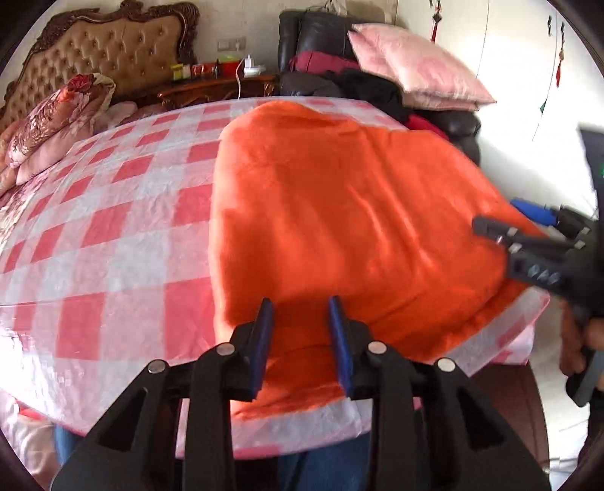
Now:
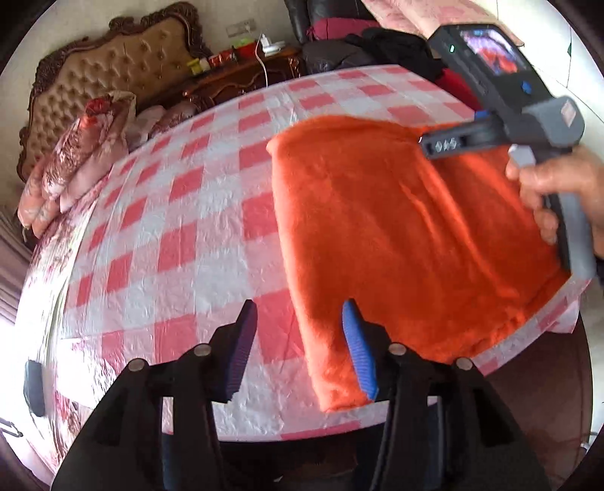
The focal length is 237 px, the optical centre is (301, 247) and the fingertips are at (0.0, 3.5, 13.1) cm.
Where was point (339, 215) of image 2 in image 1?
[277, 204]
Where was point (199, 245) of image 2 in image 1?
[127, 225]
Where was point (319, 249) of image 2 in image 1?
[250, 237]
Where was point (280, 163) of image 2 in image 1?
[224, 148]
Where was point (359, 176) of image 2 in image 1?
[305, 169]
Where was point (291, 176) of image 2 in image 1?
[233, 161]
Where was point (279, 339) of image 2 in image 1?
[187, 332]
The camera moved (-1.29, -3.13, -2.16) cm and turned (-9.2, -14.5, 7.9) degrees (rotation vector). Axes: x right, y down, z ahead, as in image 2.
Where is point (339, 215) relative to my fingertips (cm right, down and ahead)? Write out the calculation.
Same point in image 1: (277, 204)
Lens distortion: small
Corrected for the turn = (277, 204) rotated by (9.2, 14.5, -7.9) degrees = (329, 163)
Parallax in y = 163 - 215 = -52 px
Pixels from centre = 163 - 247 = -84 px
Depth = (focal length * move down - pixels from centre * move ahead) / parallax = (237 * (-3.13) - (-84) * (-2.16)) / (-52) = (-741.81 - 181.44) / (-52) = -923.25 / (-52) = 17.8 cm
Right of the camera = (x - centre x) * depth / focal length = (339 - 301) * 17.8 / 237 = 2.9 cm
Down from the camera = (y - centre y) * depth / focal length = (215 - 247) * 17.8 / 237 = -2.4 cm
From the fingertips = (right, down, depth) - fingertips = (2.9, -2.4, 17.8) - (0.0, 3.5, 13.1) = (2.9, -5.9, 4.7) cm
Between the fingers? no
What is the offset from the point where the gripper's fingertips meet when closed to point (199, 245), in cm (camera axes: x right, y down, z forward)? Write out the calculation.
Same point in image 1: (127, 225)
Lens distortion: significant, but it mostly cancels in the depth
Corrected for the turn = (127, 225) rotated by (9.2, 14.5, -7.9) degrees = (200, 209)
Parallax in y = 209 - 245 = -36 px
Pixels from centre = 209 - 247 = -38 px
Depth = (focal length * move down - pixels from centre * move ahead) / parallax = (237 * (-3.13) - (-38) * (-2.16)) / (-36) = (-741.81 - 82.08) / (-36) = -823.89 / (-36) = 22.9 cm
Right of the camera: about -10.6 cm
Down from the camera: about -0.2 cm
From the fingertips = (right, down, depth) - fingertips = (-10.6, -0.2, 22.9) - (0.0, 3.5, 13.1) = (-10.6, -3.7, 9.8) cm
Between the fingers? no
